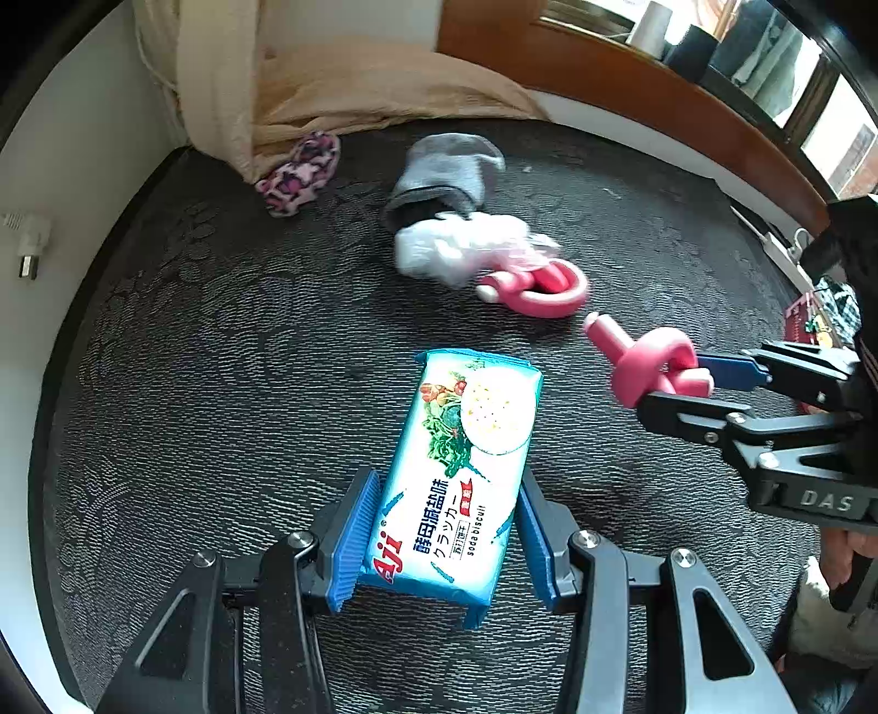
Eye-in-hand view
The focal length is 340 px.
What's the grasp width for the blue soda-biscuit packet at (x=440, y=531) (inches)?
1.6 inches
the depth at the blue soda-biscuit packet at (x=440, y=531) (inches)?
3.7 inches
